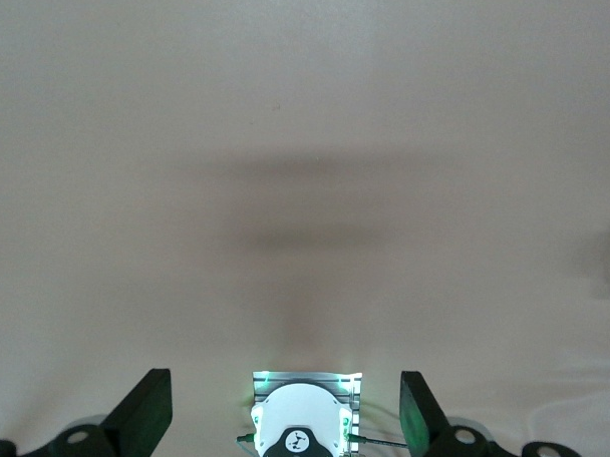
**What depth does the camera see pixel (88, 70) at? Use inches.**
~19.8 inches.

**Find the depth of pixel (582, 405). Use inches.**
~27.4 inches.

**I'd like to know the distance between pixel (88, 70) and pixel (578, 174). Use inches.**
~26.5 inches.

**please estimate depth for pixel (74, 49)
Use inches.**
~19.5 inches.

